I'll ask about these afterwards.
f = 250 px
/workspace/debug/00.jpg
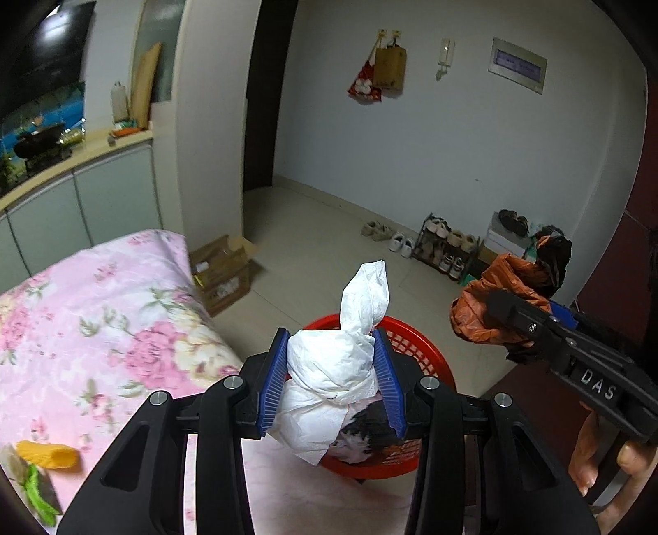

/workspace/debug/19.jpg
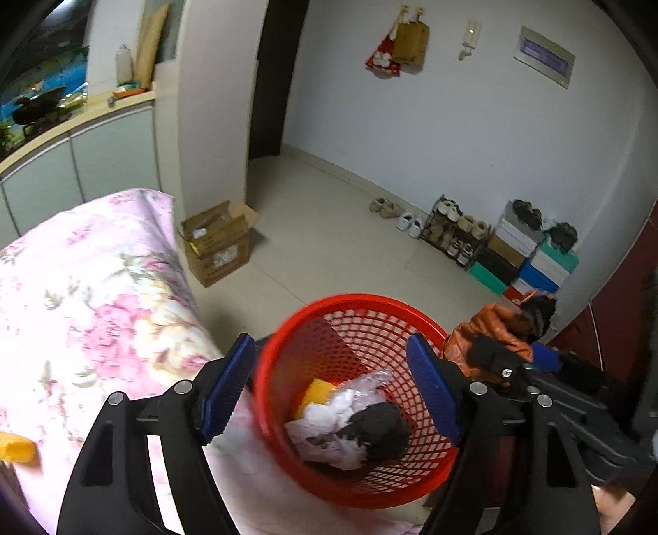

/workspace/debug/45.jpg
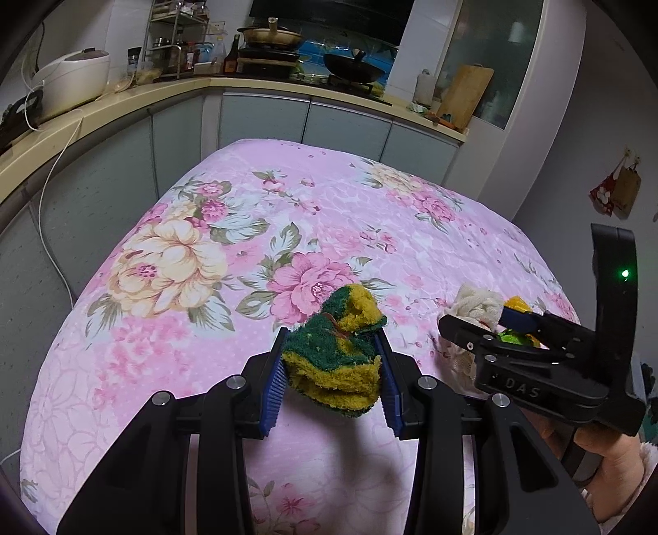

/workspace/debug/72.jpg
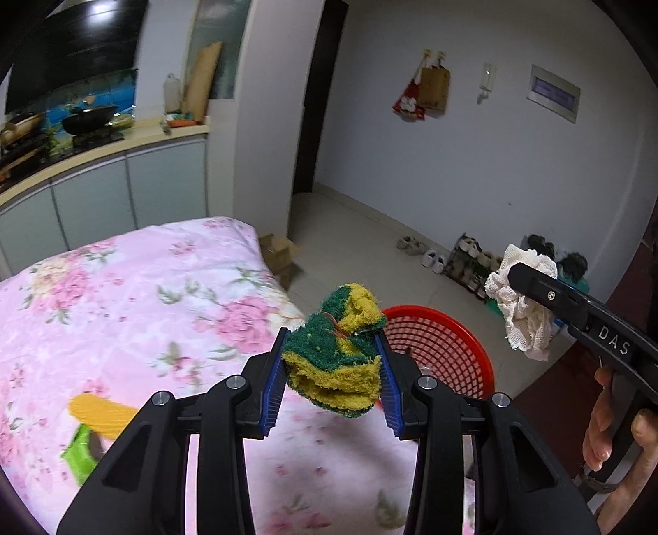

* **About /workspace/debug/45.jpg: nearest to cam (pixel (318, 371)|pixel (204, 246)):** Pixel (318, 371)
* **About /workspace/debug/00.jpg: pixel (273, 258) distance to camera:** 146.6 cm
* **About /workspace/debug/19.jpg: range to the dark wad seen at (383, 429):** 22.0 cm
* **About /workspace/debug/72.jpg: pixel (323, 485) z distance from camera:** 14.9 cm
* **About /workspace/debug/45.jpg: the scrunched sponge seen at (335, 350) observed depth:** 9.5 cm
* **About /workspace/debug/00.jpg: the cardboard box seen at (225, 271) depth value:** 101.6 cm
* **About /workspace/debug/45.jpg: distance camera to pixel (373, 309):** 10.8 cm
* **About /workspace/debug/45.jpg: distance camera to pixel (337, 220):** 27.0 cm
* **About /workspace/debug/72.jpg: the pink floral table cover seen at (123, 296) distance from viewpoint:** 25.1 cm
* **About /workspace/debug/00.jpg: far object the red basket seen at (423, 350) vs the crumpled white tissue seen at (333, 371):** The red basket
